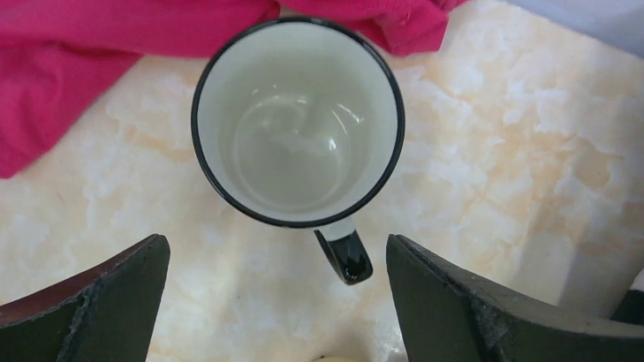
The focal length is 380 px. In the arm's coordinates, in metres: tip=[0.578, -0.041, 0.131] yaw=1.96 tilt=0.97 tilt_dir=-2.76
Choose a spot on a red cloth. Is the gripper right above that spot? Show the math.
Red cloth: at (12, 49)
Spot straight below the gripper: (273, 240)
Gap right in the picture ≈ -0.170 m
Gap up in the picture ≈ 0.123 m
Picture right, in the arm's axes = (cos(yaw), sin(yaw)) = (cos(1.96), sin(1.96)) = (-0.379, 0.925)
Picture up, in the arm's axes = (-sin(yaw), cos(yaw)) = (-0.925, -0.379)
Move = gap right * picture right + gap up * picture up = -0.170 * (-0.379, 0.925) + 0.123 * (-0.925, -0.379) = (-0.049, -0.204) m
Goal = tip + move = (0.578, -0.041) + (-0.049, -0.204) = (0.529, -0.245) m
Length of the move = sqrt((-0.049)^2 + (-0.204)^2) = 0.210 m
Lined up (within 0.02 m)? 0.210 >= 0.02, so no
